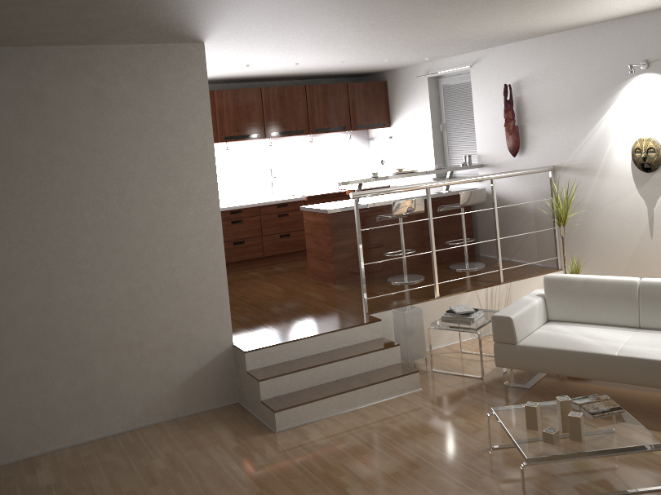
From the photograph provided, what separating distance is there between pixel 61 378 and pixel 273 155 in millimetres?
5029

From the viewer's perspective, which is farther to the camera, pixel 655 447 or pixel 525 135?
pixel 525 135

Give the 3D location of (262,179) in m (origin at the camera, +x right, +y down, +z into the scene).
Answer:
(-0.89, -0.89, 9.34)

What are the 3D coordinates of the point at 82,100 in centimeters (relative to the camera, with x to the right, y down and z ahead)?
(-176, -104, 500)

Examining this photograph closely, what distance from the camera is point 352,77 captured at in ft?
32.9

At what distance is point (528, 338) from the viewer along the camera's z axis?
5.37m

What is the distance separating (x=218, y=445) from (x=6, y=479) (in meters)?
1.34

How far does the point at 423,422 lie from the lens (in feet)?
16.5

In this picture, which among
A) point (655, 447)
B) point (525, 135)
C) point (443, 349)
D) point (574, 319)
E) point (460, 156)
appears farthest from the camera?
point (460, 156)

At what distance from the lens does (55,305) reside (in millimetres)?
5074

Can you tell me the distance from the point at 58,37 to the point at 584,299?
424 centimetres

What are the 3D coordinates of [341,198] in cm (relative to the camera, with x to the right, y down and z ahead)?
(14, -65, 940)

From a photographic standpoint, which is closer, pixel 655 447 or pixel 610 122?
pixel 655 447

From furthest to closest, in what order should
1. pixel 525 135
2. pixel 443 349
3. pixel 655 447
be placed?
1. pixel 525 135
2. pixel 443 349
3. pixel 655 447

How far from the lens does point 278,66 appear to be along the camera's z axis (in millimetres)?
7583

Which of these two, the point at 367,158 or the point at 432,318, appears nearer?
the point at 432,318

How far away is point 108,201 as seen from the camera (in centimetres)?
516

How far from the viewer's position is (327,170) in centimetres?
996

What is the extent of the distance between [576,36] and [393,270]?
3062mm

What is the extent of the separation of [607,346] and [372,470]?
185cm

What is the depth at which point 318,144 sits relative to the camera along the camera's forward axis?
986cm

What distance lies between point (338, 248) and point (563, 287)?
8.41 ft

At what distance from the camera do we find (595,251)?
22.4 ft
